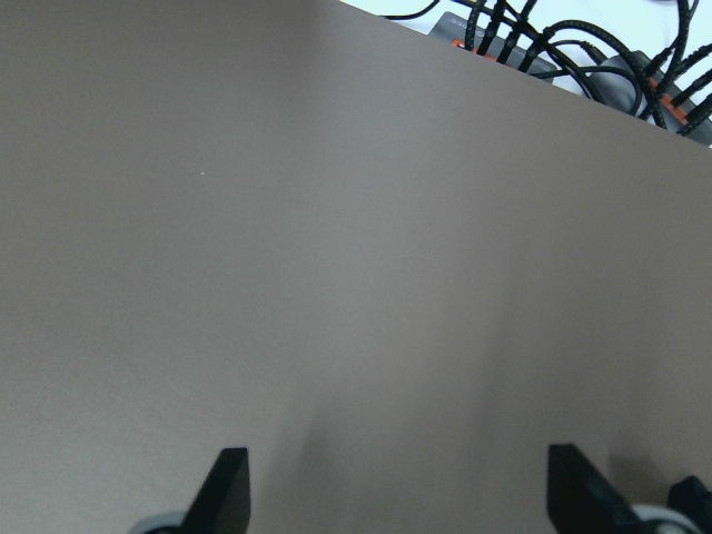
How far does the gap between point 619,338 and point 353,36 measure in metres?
0.198

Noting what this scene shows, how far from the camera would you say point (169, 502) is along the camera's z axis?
0.180 m

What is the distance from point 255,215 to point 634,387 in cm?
18.1

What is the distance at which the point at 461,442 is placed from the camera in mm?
204

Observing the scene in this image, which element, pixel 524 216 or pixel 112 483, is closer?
pixel 112 483

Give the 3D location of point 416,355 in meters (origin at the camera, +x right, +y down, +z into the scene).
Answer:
(0.025, 0.035, 0.214)

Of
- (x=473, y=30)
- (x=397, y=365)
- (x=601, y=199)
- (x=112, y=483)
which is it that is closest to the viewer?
(x=112, y=483)

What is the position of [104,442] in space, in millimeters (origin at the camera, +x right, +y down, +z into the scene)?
(-90, 61, 184)

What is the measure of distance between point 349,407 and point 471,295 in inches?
2.87

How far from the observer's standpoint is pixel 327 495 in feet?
0.619

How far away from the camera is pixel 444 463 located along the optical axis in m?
0.200

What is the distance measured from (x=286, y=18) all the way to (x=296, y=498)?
22.8cm

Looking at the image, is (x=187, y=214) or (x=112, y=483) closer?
(x=112, y=483)

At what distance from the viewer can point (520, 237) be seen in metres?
0.243

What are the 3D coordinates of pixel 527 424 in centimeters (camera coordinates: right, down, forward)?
(7.0, 6.3, 21.1)

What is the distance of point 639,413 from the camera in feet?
0.725

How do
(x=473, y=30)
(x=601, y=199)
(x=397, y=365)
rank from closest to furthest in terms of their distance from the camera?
1. (x=397, y=365)
2. (x=601, y=199)
3. (x=473, y=30)

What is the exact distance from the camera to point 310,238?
22.5 centimetres

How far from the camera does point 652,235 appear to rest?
256 millimetres

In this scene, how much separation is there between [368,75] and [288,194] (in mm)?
81

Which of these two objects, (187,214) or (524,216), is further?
(524,216)

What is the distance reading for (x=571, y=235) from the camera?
0.814 ft

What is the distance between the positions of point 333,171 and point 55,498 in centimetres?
16.6
